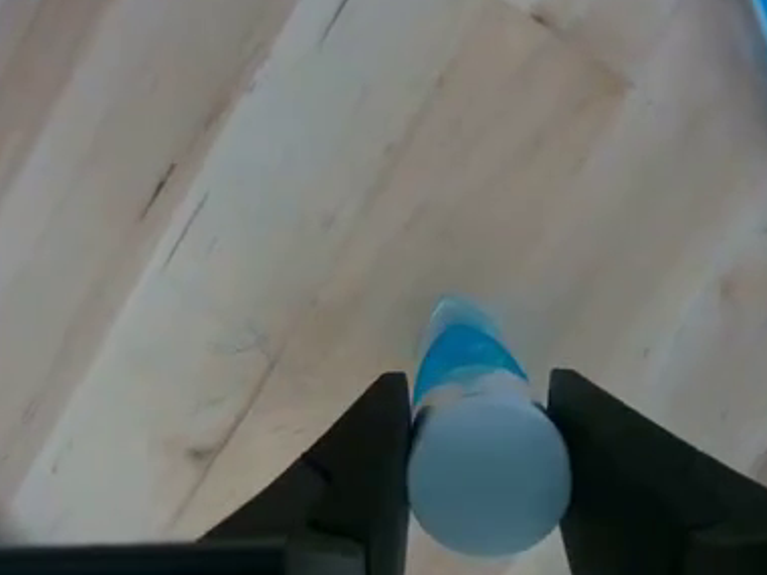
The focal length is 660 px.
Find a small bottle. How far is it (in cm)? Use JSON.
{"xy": [491, 454], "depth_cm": 8.8}
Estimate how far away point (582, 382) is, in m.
0.10
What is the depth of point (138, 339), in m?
0.19
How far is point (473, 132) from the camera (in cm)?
18.2
